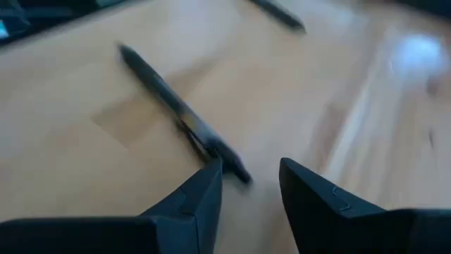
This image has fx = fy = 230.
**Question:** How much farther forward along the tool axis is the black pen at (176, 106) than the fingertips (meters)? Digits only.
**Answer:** 0.036

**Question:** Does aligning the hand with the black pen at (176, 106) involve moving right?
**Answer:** nope

